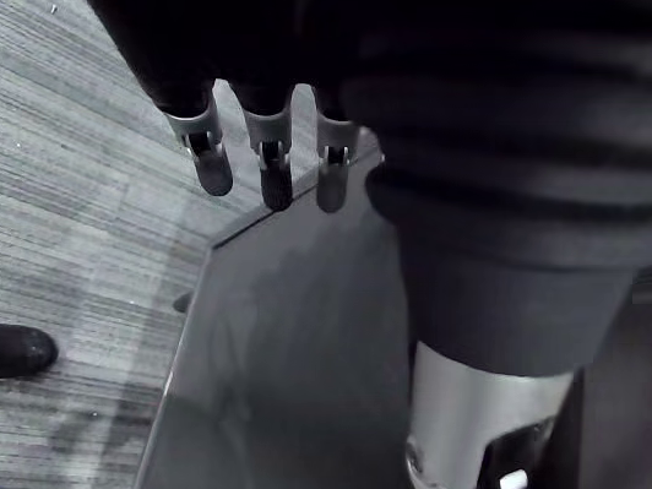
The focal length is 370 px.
The spot at column 482, row 284 and the spot at column 628, row 295: which of them is farther from the lens? -> The spot at column 628, row 295.
So which is further, the spot at column 391, row 362 or the spot at column 0, row 113? -> The spot at column 0, row 113.
Please give distance of the spot at column 0, row 113 from the spot at column 391, row 362. In inches, please. -> Approximately 26.3 inches.
Let me know the depth of the spot at column 93, row 314. In inches, please. -> Approximately 22.4 inches.
